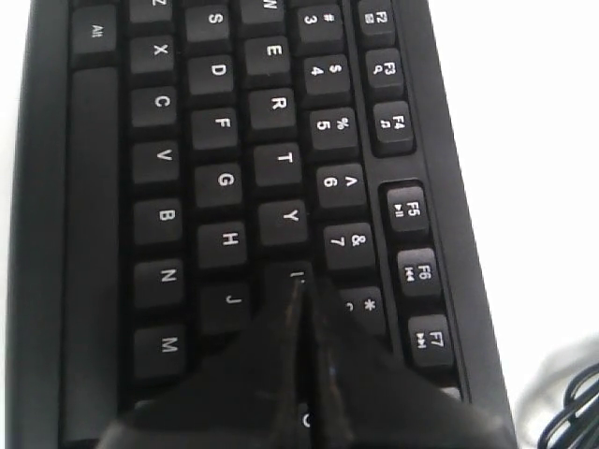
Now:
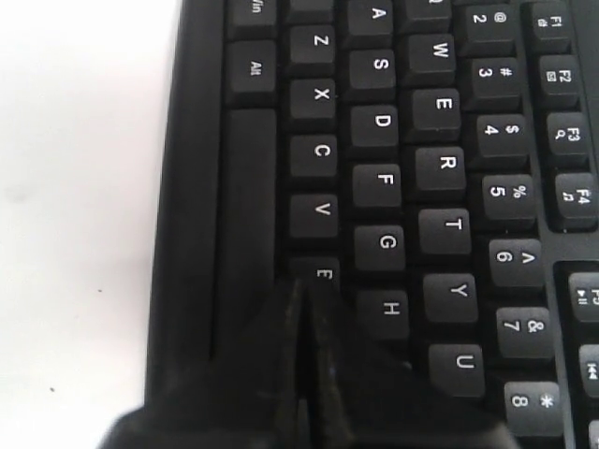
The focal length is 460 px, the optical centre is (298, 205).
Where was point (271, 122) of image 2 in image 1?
[113, 78]
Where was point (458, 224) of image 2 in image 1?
[289, 157]
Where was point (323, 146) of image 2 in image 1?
[163, 97]
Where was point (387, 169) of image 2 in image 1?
[223, 113]
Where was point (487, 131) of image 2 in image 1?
[313, 72]
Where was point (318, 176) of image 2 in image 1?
[159, 125]
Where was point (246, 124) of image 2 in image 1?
[89, 83]
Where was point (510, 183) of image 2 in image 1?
[334, 116]
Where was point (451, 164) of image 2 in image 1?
[282, 104]
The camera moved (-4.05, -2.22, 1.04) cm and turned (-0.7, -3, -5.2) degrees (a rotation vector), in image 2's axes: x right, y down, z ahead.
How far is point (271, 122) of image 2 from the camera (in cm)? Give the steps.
In image 1: (113, 78)
Lens distortion: small
Corrected for the turn = (113, 78) rotated by (0.7, 3, 5.2) degrees = (152, 59)
Parallax in x = 152 - 271 = -119 px
Pixels from centre = 152 - 298 = -146 px
Depth = (focal length · move right - pixels from centre · move ahead) / parallax = (460 · (-4.05) - (-146) · 1.04) / (-119) = (-1863 - (-151.84)) / (-119) = -1711.16 / (-119) = 14.4 cm
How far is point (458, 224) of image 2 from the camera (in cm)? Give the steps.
In image 1: (289, 157)
Lens distortion: small
Corrected for the turn = (289, 157) rotated by (0.7, 3, 5.2) degrees = (318, 152)
Parallax in x = 318 - 458 = -140 px
Pixels from centre = 318 - 298 = 20 px
Depth = (focal length · move right - pixels from centre · move ahead) / parallax = (460 · (-4.05) - 20 · 1.04) / (-140) = (-1863 - 20.8) / (-140) = -1883.8 / (-140) = 13.5 cm
